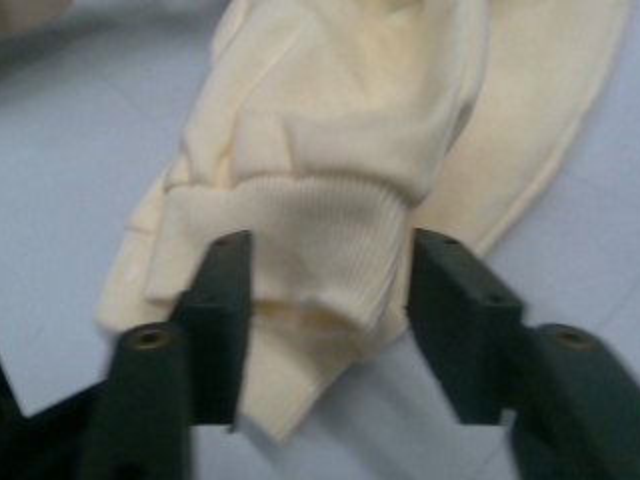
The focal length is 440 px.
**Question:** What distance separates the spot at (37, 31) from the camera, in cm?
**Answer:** Roughly 28.5 centimetres from the viewpoint.

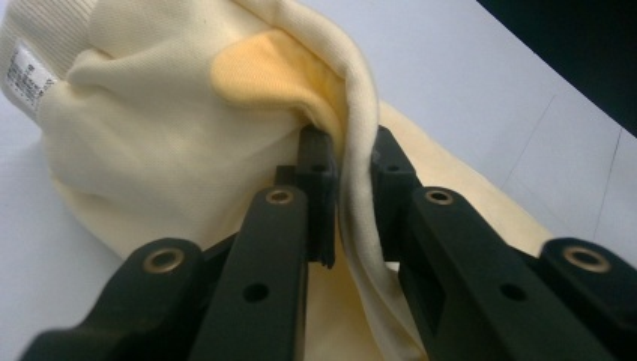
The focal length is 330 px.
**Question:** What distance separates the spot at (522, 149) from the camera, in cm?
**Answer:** Roughly 31.0 centimetres from the viewpoint.

